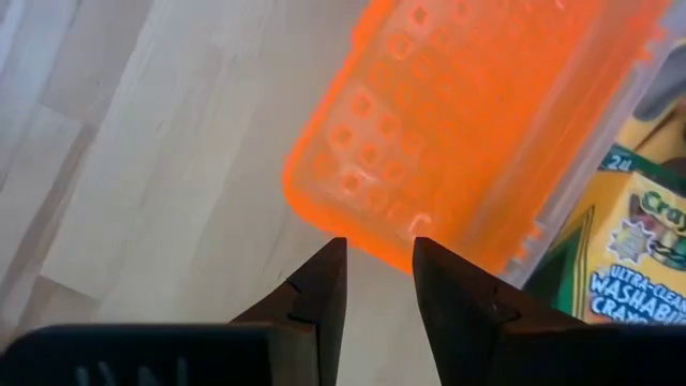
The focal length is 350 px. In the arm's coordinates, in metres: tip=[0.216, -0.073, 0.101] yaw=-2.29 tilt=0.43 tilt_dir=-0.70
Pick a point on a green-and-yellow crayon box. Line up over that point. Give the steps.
Green-and-yellow crayon box: pixel (608, 278)
Going straight down, the gripper lands at: (365, 241)
Gap right in the picture ~ 0.152 m
Gap up in the picture ~ -0.025 m
Picture right, in the arm's axes = (cos(yaw), sin(yaw)) = (cos(-2.29), sin(-2.29)) = (-0.659, -0.752)
Picture up, in the arm's axes = (-sin(yaw), cos(yaw)) = (0.752, -0.659)
Move = gap right * picture right + gap up * picture up = 0.152 * (-0.659, -0.752) + (-0.025) * (0.752, -0.659) = (-0.119, -0.098) m
New position = tip + move = (0.216, -0.073) + (-0.119, -0.098) = (0.097, -0.171) m
Distance to move = sqrt((-0.119)**2 + (-0.098)**2) = 0.154 m
Already lined up (within 0.02 m)? 0.154 >= 0.02, so no
